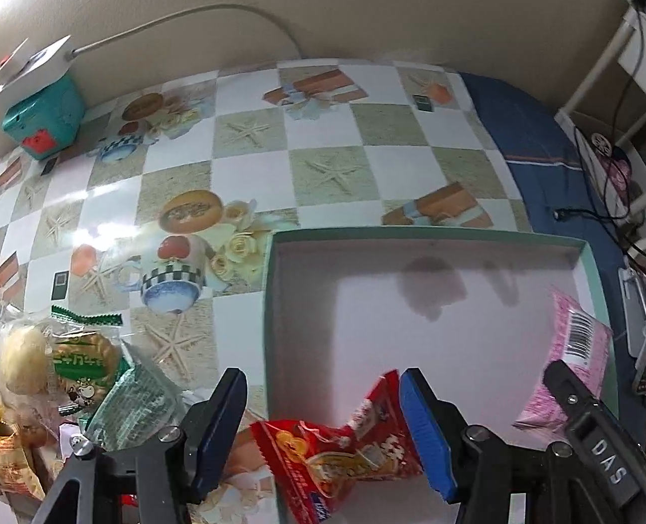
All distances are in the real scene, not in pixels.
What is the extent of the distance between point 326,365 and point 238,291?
0.078 metres

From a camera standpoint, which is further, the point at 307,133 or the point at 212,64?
the point at 212,64

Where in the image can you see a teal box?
(45, 116)

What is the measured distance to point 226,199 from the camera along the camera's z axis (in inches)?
9.20

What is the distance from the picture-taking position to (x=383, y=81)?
300mm

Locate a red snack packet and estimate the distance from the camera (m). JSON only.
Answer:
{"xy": [348, 452], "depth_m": 0.126}

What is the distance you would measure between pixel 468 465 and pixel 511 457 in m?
0.012

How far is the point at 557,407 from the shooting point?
151mm

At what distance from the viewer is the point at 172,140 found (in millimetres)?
257

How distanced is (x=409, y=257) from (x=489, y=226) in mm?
92

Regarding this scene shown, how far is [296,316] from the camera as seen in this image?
200 millimetres

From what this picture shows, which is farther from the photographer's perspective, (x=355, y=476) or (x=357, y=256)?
(x=357, y=256)

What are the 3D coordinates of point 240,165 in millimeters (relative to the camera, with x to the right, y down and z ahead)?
(-70, -84, 248)

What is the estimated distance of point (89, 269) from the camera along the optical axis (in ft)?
0.662

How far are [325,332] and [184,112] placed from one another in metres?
0.263

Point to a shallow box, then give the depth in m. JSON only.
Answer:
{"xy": [474, 238], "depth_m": 0.214}

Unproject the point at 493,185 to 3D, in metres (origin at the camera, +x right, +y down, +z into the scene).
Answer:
(0.166, -0.079, 0.262)

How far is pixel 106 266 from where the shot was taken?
20.4 centimetres

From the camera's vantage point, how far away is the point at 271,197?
0.237 m
